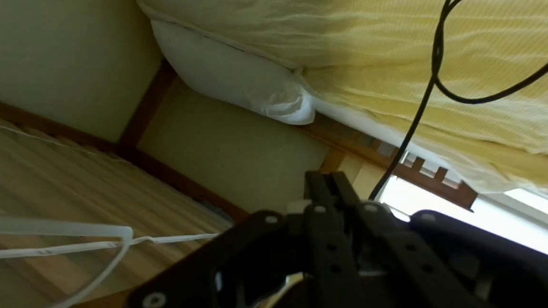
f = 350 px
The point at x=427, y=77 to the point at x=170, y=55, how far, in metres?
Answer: 0.979 m
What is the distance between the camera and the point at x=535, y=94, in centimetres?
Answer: 62.3 cm
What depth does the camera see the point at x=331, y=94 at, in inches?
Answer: 41.6 in
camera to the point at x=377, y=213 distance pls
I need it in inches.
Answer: 5.0 in
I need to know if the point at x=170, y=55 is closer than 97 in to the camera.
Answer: yes
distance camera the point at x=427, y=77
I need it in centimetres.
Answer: 75.0 cm
